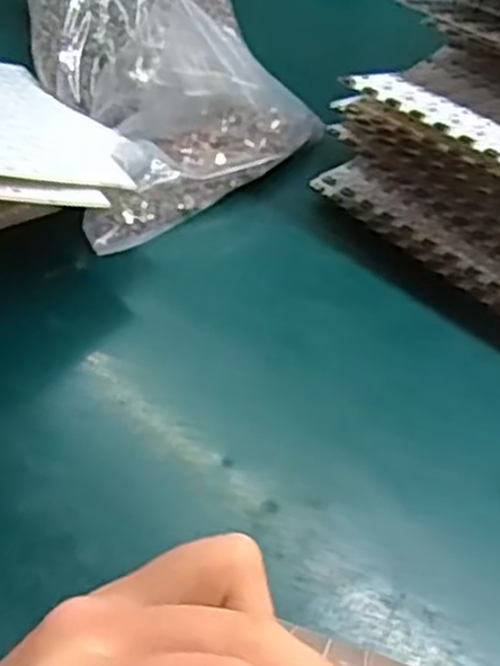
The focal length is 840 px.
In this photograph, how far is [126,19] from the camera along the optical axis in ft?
2.178

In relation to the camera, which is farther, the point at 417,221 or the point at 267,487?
the point at 417,221

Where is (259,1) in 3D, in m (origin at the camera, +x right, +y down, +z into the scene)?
(0.013, -0.462, 1.191)

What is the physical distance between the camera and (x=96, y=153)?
58.3 cm

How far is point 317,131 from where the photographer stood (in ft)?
2.122

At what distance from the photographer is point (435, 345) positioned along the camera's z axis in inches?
20.46

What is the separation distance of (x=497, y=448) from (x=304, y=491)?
0.364 ft

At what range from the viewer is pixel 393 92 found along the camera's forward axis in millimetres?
538

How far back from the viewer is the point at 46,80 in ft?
2.223

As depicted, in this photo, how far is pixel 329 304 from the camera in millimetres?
551

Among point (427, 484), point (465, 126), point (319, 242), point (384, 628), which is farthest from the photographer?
point (319, 242)

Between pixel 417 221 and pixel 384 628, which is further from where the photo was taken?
pixel 417 221

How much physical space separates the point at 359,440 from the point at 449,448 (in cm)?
5.0

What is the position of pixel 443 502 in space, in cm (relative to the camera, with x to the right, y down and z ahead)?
(10.3, 9.1, 45.0)

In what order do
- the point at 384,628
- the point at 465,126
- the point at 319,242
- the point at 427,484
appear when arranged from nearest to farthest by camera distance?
the point at 384,628 → the point at 427,484 → the point at 465,126 → the point at 319,242

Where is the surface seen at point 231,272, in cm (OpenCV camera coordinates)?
(-1.3, -4.1, 57.6)

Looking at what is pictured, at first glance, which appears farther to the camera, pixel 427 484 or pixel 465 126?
pixel 465 126

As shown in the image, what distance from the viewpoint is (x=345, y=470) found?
0.467m

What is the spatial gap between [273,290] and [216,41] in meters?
0.196

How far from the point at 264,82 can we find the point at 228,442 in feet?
0.968

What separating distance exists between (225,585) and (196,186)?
43.0cm

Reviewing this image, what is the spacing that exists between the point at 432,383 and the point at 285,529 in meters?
0.131

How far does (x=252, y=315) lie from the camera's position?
21.68 inches
